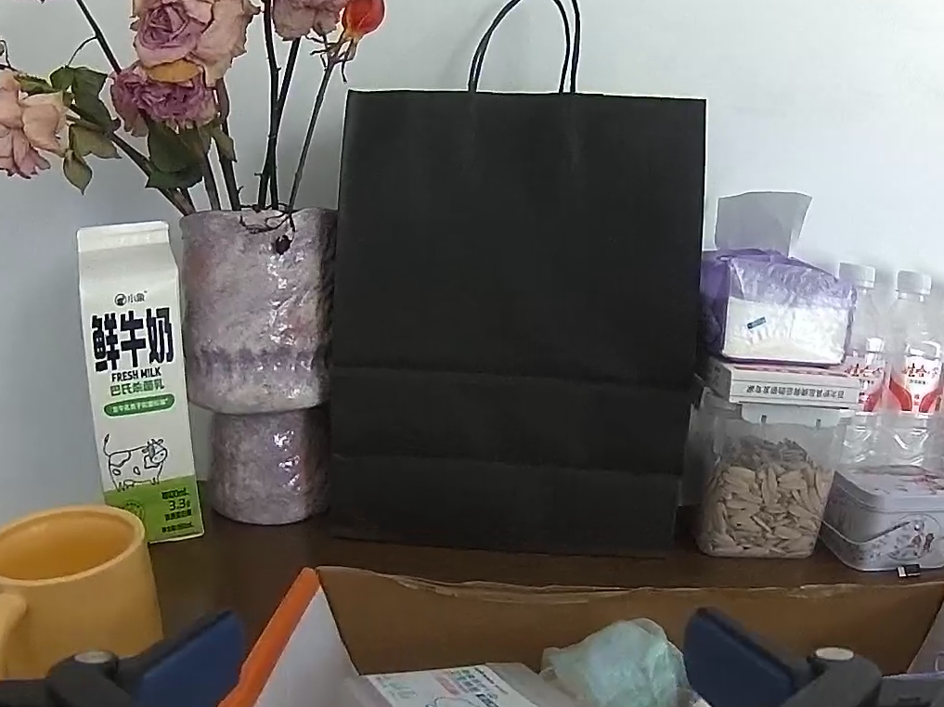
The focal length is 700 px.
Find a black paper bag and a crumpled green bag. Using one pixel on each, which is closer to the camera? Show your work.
Black paper bag: at (516, 308), depth: about 46.4 cm
Crumpled green bag: at (618, 684), depth: about 25.8 cm
Depths: 25.8 < 46.4
Closer: crumpled green bag
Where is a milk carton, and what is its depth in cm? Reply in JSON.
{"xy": [140, 382], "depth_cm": 44.4}
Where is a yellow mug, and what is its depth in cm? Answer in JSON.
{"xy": [61, 586], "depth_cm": 26.9}
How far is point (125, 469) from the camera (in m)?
0.452
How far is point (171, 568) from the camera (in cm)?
44.8
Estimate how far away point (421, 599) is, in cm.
30.8
